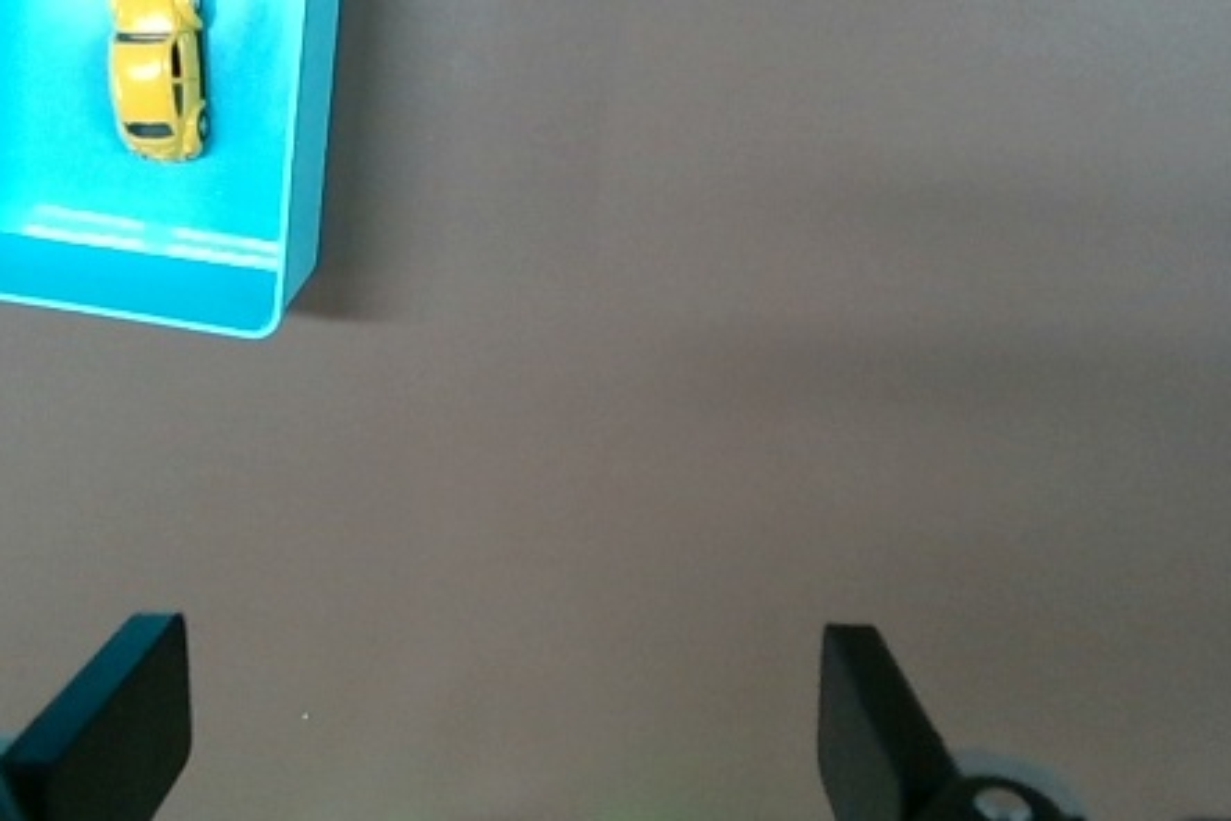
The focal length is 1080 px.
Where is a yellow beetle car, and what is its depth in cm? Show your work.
Pixel: (156, 87)
Opposite edges: (109, 68), (200, 62)
Span in the image = √((200 − 109)² + (68 − 62)²) = 91 px
Actual span ≈ 4.8 cm
Distance = focal length × actual span ÷ span in the image = 1080 × 4.8 ÷ 91 = 57.0 cm
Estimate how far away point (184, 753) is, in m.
0.150
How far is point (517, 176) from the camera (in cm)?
62.2
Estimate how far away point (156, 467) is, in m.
0.670
